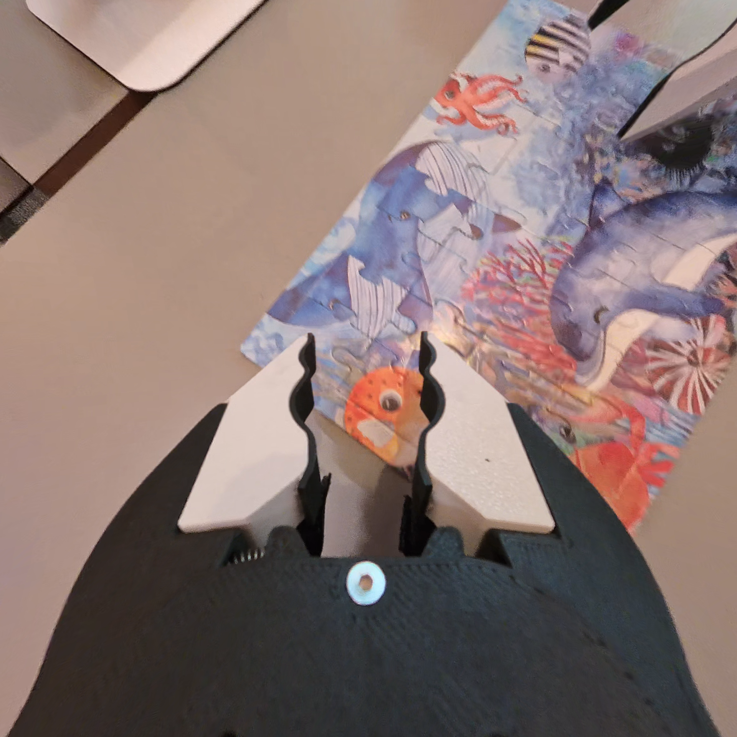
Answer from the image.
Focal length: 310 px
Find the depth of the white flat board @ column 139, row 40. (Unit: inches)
8.7in

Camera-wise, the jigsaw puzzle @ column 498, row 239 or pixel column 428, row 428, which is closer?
Pixel column 428, row 428

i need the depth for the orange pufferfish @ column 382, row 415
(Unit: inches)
6.5in

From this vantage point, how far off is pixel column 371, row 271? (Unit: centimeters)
18.0cm

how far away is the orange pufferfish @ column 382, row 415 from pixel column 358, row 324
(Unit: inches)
2.1in

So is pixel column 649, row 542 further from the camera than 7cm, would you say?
Yes

